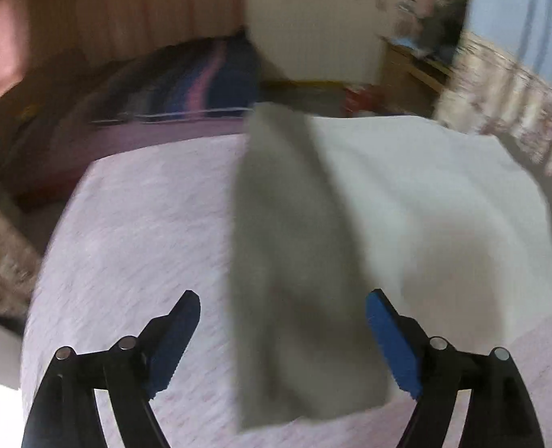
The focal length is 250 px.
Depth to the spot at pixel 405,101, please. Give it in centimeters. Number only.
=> 147.8
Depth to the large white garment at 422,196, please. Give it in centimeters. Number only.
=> 23.5
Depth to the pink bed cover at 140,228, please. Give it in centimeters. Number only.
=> 26.7
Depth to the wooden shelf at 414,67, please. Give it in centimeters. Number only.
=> 120.1
